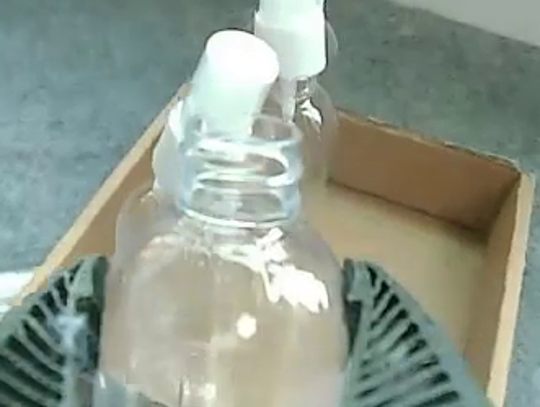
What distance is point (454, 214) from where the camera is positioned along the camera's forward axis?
0.34 m

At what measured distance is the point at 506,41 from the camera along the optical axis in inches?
17.72

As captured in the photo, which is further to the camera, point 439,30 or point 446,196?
point 439,30

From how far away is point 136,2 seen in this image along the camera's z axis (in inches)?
17.24

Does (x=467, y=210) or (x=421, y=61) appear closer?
(x=467, y=210)

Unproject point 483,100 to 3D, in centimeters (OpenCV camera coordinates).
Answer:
(11.8, -5.7, 40.7)

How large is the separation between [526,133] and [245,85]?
0.27 m

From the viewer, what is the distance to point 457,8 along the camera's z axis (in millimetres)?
458

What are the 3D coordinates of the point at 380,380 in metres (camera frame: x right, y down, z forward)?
(0.014, 0.023, 0.099)

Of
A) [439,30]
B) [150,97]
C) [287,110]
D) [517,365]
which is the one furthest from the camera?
[439,30]

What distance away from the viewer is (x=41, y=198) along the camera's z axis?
12.79 inches

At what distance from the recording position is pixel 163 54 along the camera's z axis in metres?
0.41

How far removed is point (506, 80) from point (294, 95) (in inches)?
9.05

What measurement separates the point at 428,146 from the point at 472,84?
0.382ft

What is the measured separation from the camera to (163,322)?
10.9 centimetres

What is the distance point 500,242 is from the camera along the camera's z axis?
0.30 meters

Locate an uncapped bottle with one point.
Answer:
(230, 187)

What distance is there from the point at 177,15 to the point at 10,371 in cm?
36.7
